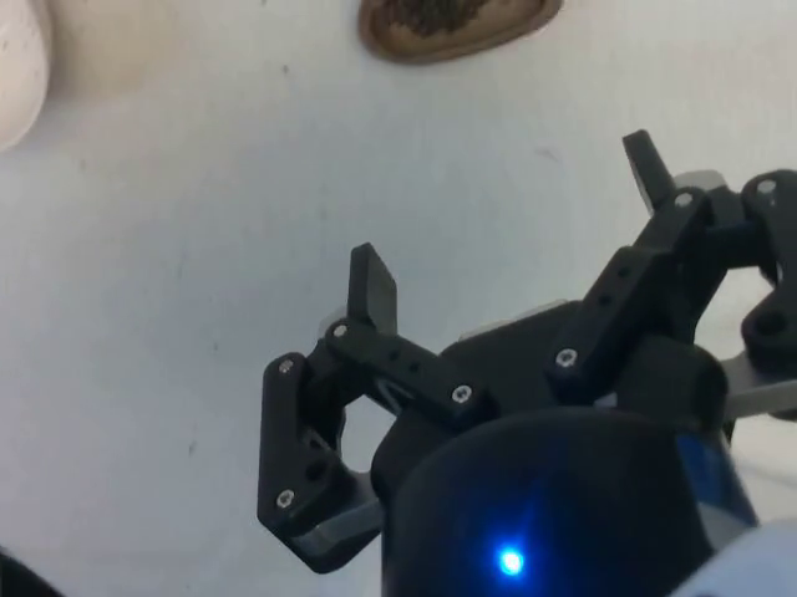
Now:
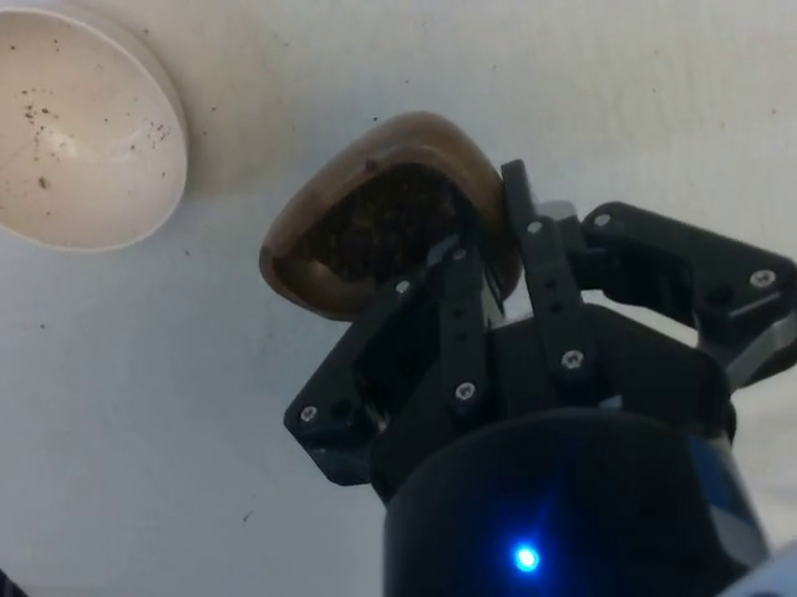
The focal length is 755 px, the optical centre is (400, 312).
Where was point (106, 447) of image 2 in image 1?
[33, 375]
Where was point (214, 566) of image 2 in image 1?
[164, 493]
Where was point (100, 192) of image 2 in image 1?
out of view
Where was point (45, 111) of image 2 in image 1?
out of view
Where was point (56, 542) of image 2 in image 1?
out of view
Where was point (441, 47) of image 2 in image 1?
out of view
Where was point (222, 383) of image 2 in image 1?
[142, 304]
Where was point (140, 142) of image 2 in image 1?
[11, 39]
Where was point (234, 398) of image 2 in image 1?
[158, 320]
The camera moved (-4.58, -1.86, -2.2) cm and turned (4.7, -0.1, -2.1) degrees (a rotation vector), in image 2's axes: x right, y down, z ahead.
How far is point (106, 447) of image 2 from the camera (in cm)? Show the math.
Same point in image 1: (33, 375)
Lens distortion: small
Corrected for the turn = (33, 375) rotated by (-4.7, 0.1, 2.1) degrees = (28, 424)
Shift in x = 28 - 106 = -78 px
Pixels from centre = 28 - 400 = -372 px
Depth = (focal length * move right - pixels from centre * move ahead) / shift = (755 * (-4.58) - (-372) * (-2.2)) / (-78) = (-3457.9 - 818.4) / (-78) = -4276.3 / (-78) = 54.8 cm
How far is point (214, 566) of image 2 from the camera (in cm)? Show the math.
Same point in image 1: (164, 493)
Lens distortion: small
Corrected for the turn = (164, 493) rotated by (-4.7, 0.1, 2.1) degrees = (152, 551)
Shift in x = 152 - 214 = -62 px
Pixels from centre = 152 - 400 = -248 px
Depth = (focal length * move right - pixels from centre * move ahead) / shift = (755 * (-4.58) - (-248) * (-2.2)) / (-62) = (-3457.9 - 545.6) / (-62) = -4003.5 / (-62) = 64.6 cm
